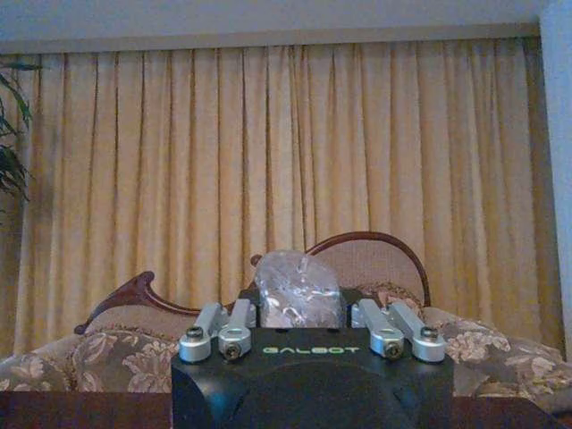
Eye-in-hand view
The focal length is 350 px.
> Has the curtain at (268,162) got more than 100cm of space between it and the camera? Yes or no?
Yes.
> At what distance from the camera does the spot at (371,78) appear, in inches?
91.2in.
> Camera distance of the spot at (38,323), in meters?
2.266m.
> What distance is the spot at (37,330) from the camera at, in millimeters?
2264mm.
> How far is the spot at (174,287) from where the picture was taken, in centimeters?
223.1cm.
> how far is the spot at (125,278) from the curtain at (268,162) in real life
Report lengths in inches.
46.9in.
